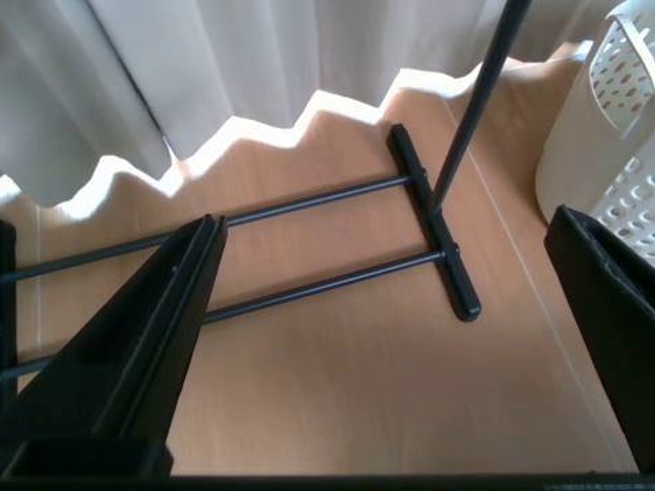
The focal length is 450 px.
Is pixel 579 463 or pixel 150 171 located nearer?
pixel 579 463

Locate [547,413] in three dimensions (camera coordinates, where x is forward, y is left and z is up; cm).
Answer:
(69.1, -35.5, -27.2)

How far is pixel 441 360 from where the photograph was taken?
2.407 feet

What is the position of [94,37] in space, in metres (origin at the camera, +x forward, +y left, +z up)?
(0.601, 0.306, 0.275)

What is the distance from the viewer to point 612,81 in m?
0.763

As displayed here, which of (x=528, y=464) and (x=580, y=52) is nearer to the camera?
(x=528, y=464)

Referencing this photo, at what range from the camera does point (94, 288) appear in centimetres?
80.9

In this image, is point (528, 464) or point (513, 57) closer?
point (528, 464)

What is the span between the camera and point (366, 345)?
2.455ft

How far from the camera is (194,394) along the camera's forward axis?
723 mm

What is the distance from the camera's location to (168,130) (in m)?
0.827

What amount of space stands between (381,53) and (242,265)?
1.513 ft

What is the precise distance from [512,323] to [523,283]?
8.2 cm

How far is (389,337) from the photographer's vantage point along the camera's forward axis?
0.753 m

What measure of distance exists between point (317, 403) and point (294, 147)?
1.658 feet

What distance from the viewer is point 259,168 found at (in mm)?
908

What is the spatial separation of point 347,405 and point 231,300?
268mm

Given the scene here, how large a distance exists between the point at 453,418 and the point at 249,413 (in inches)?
12.77

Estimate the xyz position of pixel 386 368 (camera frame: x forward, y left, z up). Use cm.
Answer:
(73.2, -9.9, -20.5)

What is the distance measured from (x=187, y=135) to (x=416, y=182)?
17.78 inches

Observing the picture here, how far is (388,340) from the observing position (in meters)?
0.751
